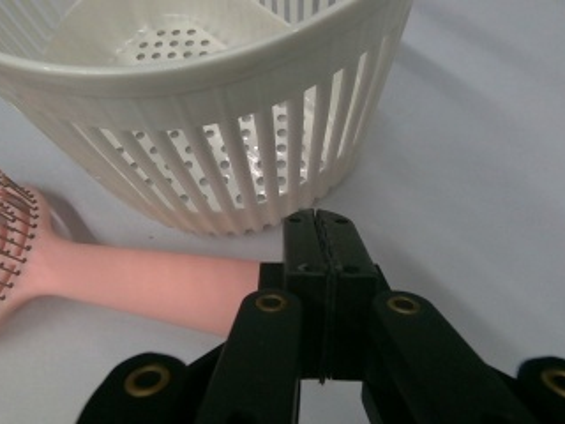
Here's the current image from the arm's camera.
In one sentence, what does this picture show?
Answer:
A white slotted plastic basket and a pink hairbrush sit on a pale surface, with the black gripper in front of them.
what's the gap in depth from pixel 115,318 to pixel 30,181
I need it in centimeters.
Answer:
2.6 cm
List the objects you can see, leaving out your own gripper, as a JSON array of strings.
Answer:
["white plastic basket", "pink hairbrush"]
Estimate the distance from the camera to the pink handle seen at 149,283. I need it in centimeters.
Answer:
13.2 cm
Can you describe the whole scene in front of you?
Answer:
A white plastic basket with slotted sides and round holes in its base stands on a plain, pale surface. A pink hairbrush lies in front of it, with its bristled head at the left edge of the view. My black gripper reaches in from the bottom with its jaws closed, covering the end of the brush's handle.
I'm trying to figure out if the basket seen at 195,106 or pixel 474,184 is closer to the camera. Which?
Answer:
the basket seen at 195,106
